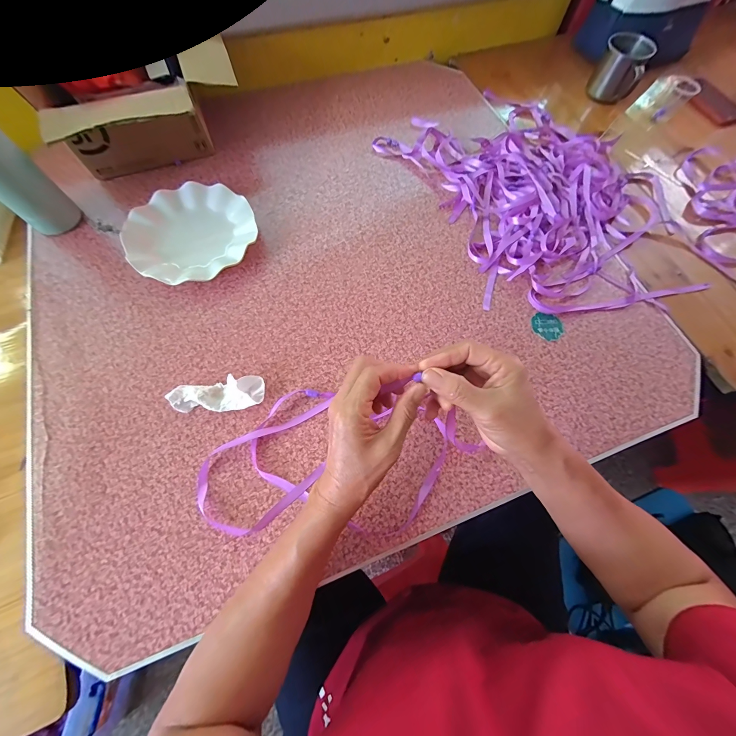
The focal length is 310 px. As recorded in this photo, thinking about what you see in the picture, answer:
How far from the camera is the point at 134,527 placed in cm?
33.1

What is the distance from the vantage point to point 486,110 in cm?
61.8

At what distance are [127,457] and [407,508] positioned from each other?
0.326m

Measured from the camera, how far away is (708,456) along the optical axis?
0.935 metres

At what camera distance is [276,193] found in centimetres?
51.5

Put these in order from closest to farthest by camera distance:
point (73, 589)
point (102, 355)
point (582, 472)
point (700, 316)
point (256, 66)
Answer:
point (582, 472), point (73, 589), point (102, 355), point (700, 316), point (256, 66)

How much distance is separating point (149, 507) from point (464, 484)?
0.352 m

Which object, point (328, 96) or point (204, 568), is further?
point (328, 96)

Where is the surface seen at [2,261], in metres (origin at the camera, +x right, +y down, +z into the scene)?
(-0.545, -0.159, 0.460)

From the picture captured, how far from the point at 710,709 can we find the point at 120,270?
2.269 ft

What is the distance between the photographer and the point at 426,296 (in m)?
0.453

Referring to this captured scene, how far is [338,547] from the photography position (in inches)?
13.02

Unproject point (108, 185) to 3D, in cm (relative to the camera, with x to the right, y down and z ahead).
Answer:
(-42.5, -29.9, 50.6)

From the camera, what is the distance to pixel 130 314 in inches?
16.58

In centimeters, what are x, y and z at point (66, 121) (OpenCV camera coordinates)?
(-38.2, -31.2, 39.2)

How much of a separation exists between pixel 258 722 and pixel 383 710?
4.83 inches

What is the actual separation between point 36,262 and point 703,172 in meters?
1.106

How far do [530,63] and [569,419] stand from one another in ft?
2.710

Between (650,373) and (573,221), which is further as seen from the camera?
(573,221)

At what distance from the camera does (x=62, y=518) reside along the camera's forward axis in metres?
0.328

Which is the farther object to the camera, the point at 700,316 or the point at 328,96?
the point at 328,96

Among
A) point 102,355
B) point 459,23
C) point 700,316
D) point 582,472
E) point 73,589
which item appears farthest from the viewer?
point 459,23

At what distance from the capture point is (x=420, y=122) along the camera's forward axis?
1.926 feet
